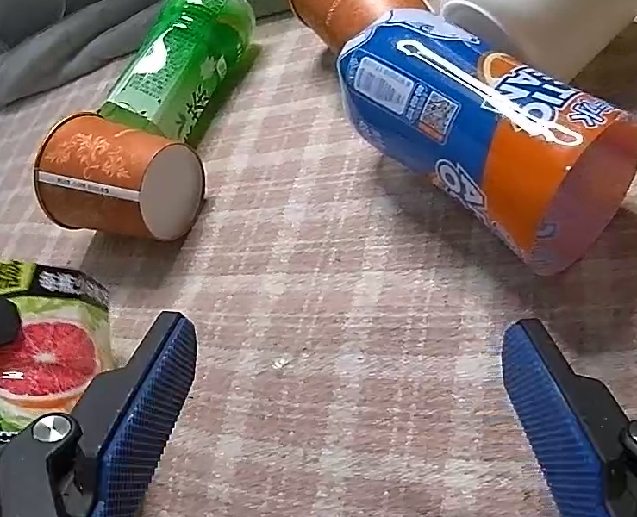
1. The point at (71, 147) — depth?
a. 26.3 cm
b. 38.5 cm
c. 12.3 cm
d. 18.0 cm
a
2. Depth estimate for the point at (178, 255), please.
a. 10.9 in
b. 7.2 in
a
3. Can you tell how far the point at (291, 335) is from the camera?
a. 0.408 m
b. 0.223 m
b
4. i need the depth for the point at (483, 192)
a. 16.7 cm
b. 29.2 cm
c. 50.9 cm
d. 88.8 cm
a
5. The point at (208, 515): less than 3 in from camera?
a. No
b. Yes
a
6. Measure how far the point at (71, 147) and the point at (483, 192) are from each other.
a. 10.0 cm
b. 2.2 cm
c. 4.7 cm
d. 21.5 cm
d
